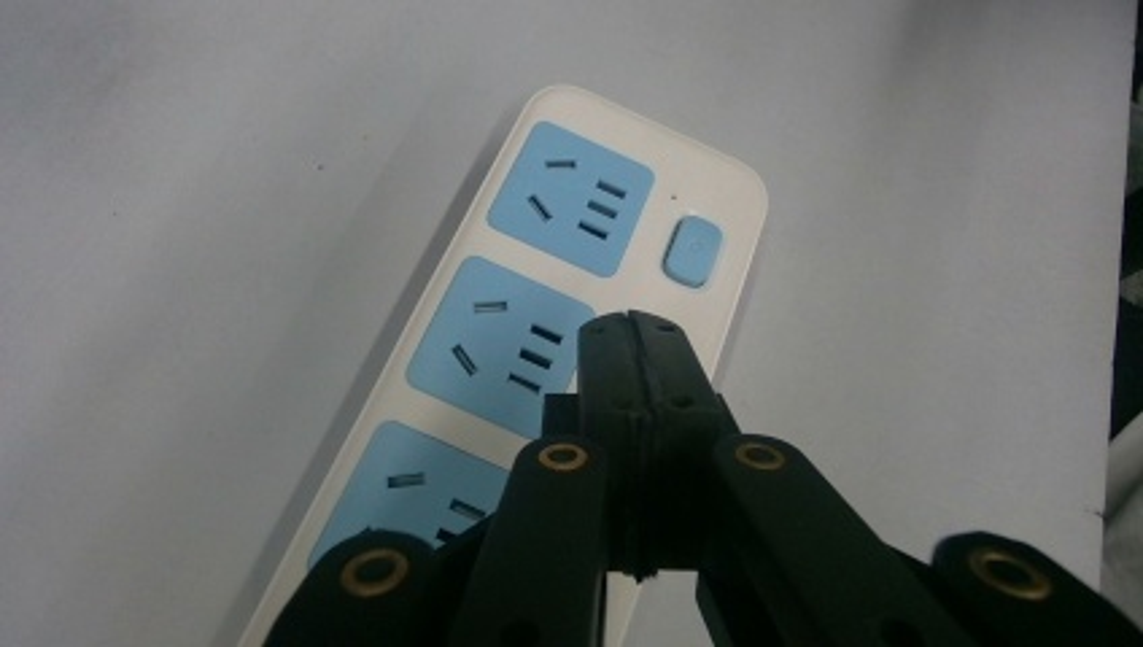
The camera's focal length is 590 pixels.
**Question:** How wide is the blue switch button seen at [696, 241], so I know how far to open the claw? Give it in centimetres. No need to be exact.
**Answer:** 1 centimetre wide.

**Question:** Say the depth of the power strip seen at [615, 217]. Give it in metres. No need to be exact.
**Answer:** I'd estimate 0.15 metres.

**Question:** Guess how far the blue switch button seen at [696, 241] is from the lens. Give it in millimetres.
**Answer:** Maybe 148 millimetres.

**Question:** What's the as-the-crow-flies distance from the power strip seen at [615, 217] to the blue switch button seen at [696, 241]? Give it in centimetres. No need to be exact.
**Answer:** It's about 2 centimetres.

